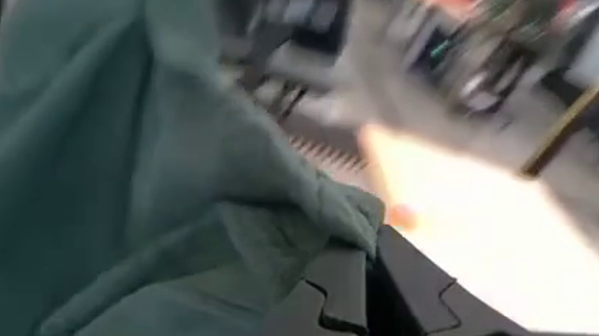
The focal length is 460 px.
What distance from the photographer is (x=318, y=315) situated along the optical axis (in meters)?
0.064

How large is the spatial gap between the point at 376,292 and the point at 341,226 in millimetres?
20

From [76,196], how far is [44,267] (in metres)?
0.023

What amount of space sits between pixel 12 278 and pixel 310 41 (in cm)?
23.8

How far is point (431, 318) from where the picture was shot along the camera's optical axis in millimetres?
63

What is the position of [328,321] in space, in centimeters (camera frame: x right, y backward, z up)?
(0.4, -6.2, -2.1)

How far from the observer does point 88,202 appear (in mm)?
138

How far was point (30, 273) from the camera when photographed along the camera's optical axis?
0.136m

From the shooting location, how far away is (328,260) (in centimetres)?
8.3

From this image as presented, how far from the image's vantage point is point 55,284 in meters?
0.137

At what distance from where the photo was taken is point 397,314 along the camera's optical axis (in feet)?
0.231

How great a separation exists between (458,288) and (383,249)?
0.063ft

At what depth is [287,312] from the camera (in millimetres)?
64

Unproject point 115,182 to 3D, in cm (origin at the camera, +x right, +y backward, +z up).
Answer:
(-5.5, -13.8, -0.4)

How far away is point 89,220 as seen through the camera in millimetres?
138

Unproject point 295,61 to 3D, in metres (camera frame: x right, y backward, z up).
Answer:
(-0.002, -0.327, 0.076)

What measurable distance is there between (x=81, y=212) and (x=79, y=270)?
0.017 meters
